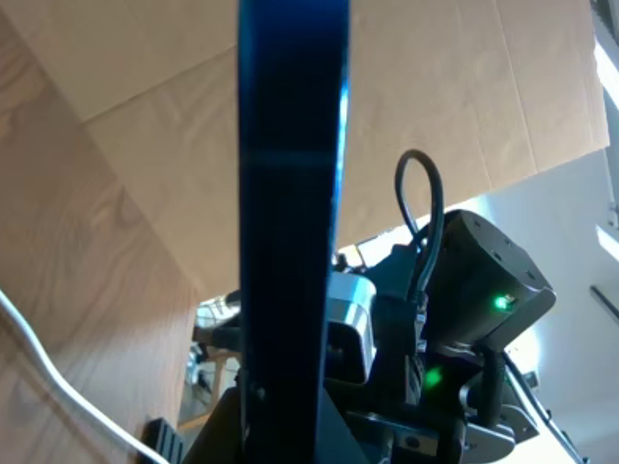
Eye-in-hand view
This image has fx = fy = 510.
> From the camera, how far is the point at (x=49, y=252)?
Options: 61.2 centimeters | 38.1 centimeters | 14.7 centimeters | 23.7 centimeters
61.2 centimeters
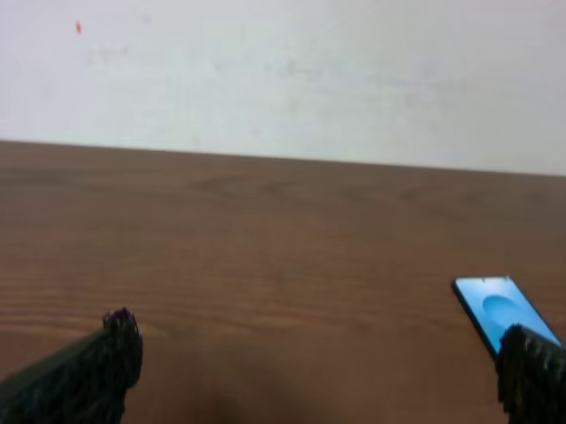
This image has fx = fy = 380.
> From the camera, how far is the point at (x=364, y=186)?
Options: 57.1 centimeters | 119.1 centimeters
57.1 centimeters
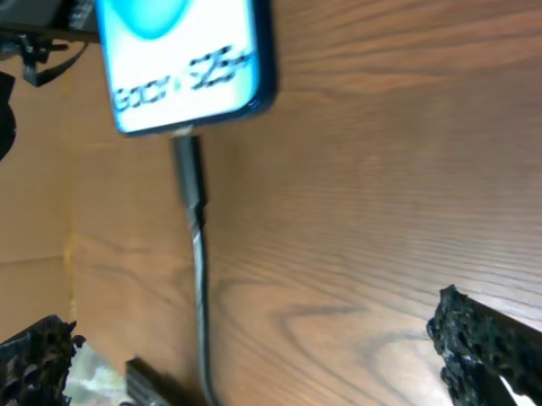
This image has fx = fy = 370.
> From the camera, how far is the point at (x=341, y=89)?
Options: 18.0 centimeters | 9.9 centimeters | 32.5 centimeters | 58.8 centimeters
32.5 centimeters
